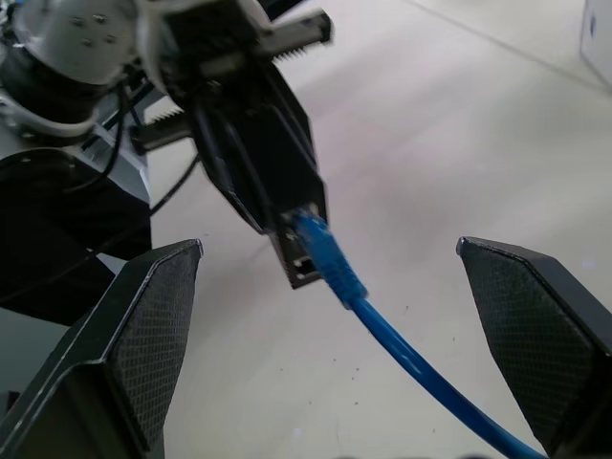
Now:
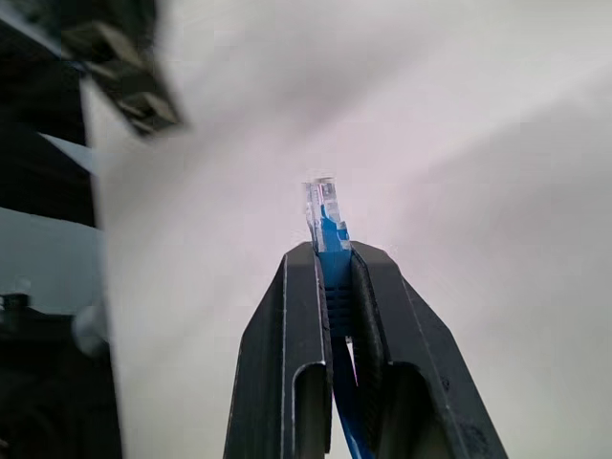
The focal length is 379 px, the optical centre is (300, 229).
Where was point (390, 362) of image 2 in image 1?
on the gripper
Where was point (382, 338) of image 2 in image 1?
on the gripper
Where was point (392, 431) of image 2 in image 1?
on the gripper
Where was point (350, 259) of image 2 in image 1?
on the gripper
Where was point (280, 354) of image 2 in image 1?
on the gripper
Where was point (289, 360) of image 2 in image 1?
on the gripper
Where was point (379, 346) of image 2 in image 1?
on the gripper
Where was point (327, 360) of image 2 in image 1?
on the gripper
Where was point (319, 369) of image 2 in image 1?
on the gripper
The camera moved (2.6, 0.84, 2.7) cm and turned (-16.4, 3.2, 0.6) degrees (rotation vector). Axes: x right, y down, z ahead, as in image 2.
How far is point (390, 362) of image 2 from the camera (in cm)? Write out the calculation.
Match in image 1: it moves with the camera, so can't triangulate
Depth by eye ≈ 6.0 cm
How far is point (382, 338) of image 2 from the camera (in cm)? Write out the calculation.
Match in image 1: it moves with the camera, so can't triangulate
Depth by eye ≈ 6.3 cm
